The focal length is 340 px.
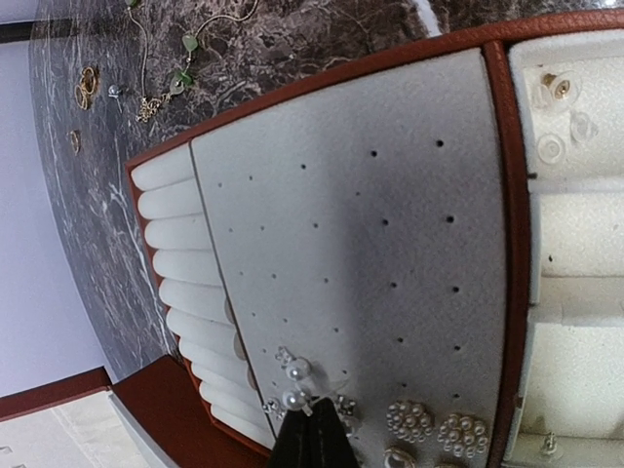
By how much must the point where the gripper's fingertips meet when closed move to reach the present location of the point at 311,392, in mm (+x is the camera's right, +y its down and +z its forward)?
(0, -3, 9)

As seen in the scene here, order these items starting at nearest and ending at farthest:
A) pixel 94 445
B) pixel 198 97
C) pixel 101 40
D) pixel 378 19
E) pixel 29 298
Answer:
pixel 378 19
pixel 198 97
pixel 101 40
pixel 94 445
pixel 29 298

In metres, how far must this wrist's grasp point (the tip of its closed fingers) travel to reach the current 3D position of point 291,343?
0.023

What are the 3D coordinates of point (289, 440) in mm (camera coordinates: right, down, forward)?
(-3, 48, 68)

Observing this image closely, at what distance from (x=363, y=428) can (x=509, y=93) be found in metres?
0.097

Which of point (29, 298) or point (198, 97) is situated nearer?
point (198, 97)

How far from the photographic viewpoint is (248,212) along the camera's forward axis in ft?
0.310

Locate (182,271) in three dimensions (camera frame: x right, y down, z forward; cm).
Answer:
(-5.2, 1.6, 13.8)

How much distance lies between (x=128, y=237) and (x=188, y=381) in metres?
0.114

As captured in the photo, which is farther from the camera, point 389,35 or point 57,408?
point 57,408

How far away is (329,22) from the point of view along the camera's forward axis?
0.084 meters

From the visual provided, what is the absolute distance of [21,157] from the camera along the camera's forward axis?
0.439 m

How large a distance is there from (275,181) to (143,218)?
3.67 inches

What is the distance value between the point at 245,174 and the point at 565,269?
3.40 inches

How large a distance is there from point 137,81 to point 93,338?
525 millimetres

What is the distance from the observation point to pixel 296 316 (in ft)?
0.310

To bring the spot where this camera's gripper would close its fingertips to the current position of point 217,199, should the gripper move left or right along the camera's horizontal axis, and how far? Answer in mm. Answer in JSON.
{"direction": "left", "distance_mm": 29}

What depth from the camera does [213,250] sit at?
0.389 feet

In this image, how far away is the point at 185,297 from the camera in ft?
0.459

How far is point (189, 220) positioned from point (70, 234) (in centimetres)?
37.9

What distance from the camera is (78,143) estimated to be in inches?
10.08

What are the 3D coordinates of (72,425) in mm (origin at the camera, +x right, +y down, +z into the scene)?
(-194, 160, 202)

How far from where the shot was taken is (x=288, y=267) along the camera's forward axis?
91 millimetres

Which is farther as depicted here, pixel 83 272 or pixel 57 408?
pixel 83 272

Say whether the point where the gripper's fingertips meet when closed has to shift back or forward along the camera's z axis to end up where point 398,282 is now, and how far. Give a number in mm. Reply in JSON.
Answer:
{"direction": "back", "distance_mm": 22}

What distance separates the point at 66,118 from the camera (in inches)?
10.77

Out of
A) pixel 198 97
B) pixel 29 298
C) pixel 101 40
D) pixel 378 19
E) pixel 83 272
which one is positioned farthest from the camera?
pixel 29 298
